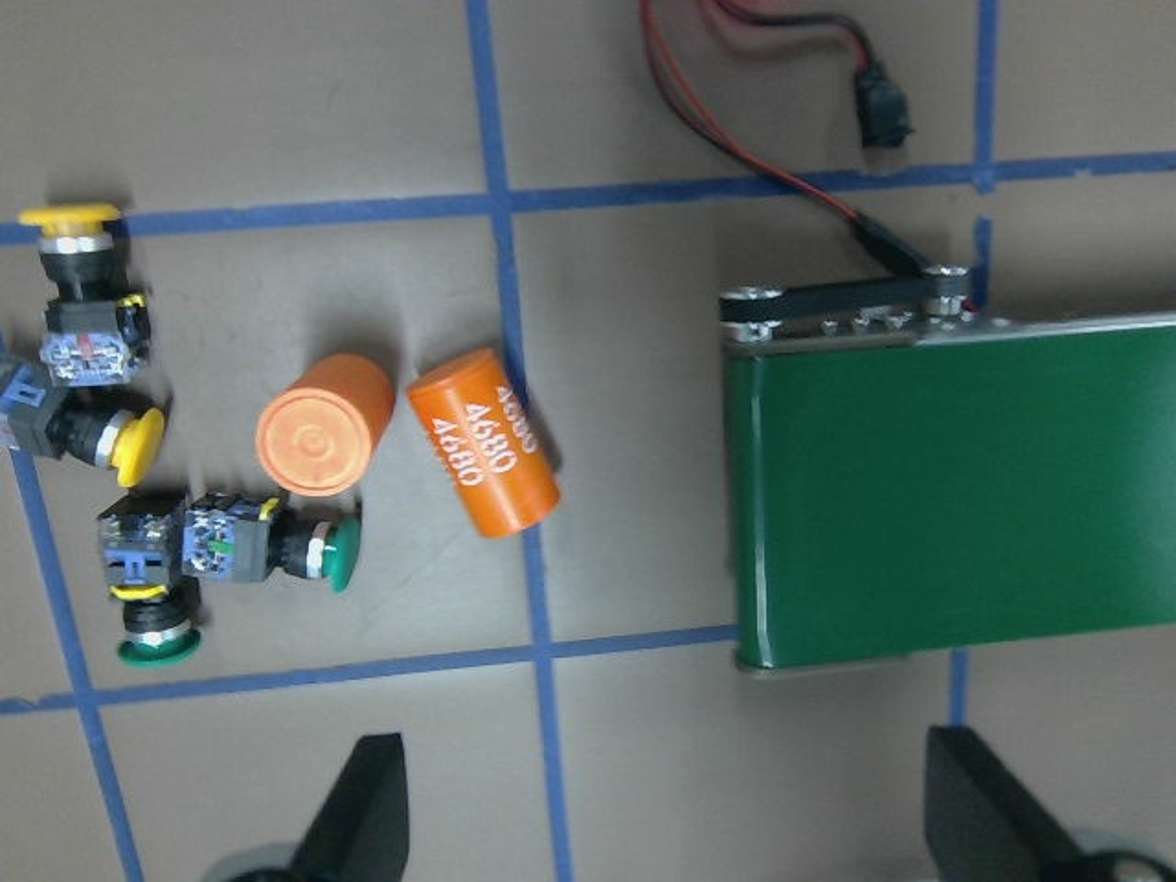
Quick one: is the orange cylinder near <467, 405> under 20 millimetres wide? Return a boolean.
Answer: False
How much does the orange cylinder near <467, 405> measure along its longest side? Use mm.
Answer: ~84 millimetres
